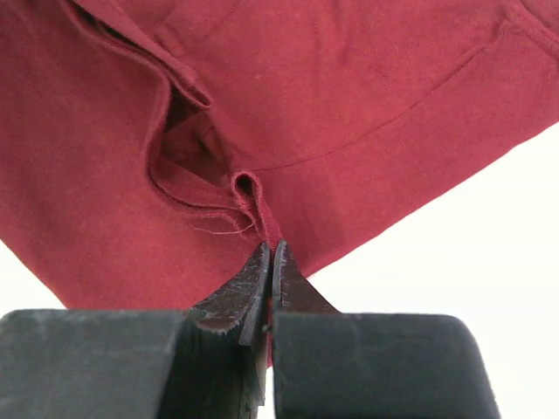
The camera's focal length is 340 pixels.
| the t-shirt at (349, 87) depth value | 237 mm |
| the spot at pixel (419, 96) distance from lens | 243 mm |
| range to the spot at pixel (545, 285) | 290 mm |
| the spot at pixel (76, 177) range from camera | 209 mm |
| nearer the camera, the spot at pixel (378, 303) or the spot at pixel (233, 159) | the spot at pixel (233, 159) |
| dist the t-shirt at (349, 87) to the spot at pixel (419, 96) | 52 mm |
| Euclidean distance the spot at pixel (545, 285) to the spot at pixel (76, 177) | 369 mm |
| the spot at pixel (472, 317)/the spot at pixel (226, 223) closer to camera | the spot at pixel (226, 223) |
